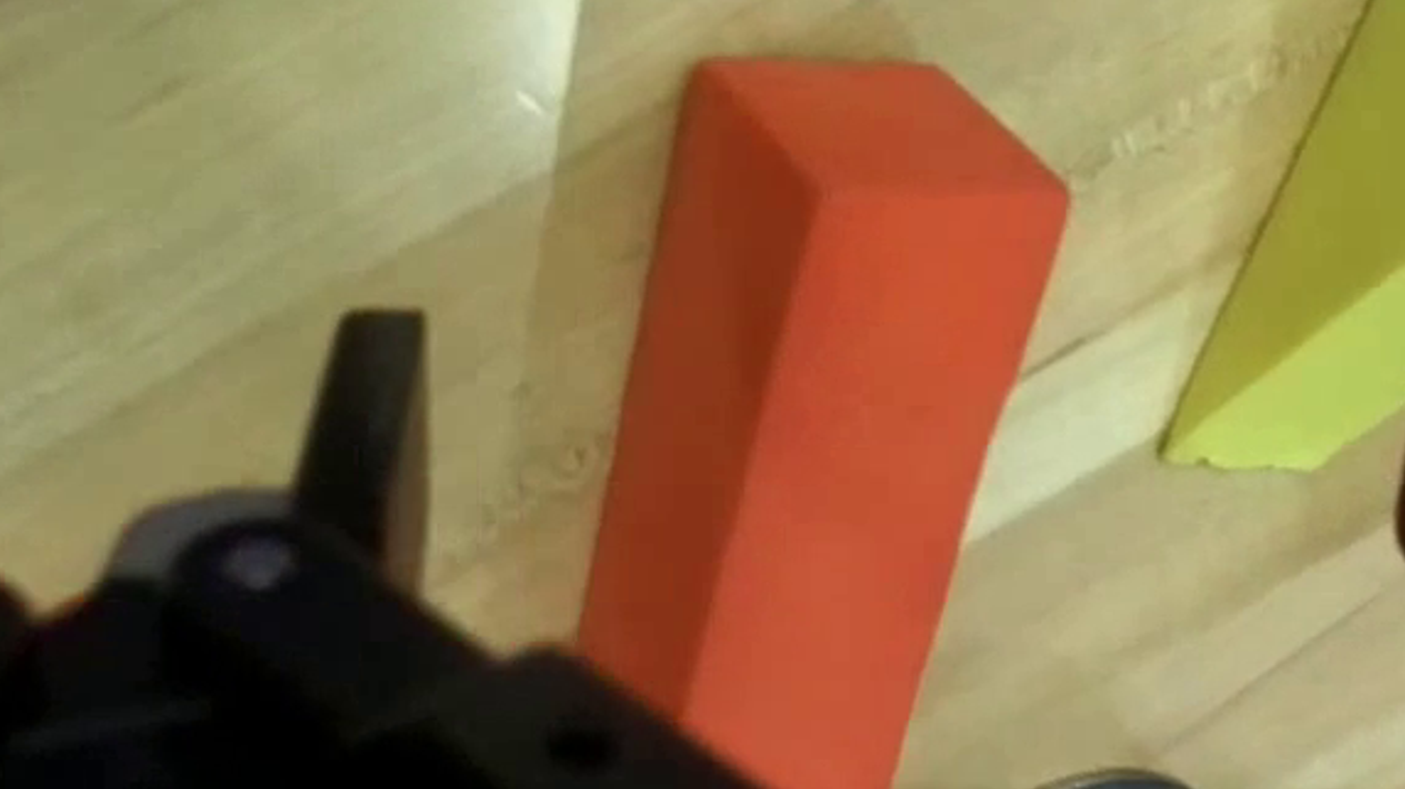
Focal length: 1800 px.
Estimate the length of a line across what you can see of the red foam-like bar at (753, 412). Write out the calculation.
True size: about 5.0 cm
Edges: (627, 383), (981, 466)
Size in the image = sqrt((981 - 627)^2 + (466 - 383)^2) = 364 px
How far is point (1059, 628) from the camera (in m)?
0.319
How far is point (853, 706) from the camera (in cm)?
24.6
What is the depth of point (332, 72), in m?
0.222
